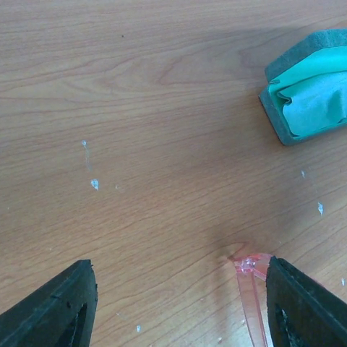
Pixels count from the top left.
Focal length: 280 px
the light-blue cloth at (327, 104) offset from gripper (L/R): Right by 0.176m
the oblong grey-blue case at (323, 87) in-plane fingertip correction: Right by 0.164m; up by 0.028m
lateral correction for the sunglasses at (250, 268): Right by 0.060m
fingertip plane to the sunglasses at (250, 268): 0.111m
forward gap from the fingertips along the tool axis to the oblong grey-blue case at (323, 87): 0.262m
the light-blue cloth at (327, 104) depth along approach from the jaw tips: 0.269m
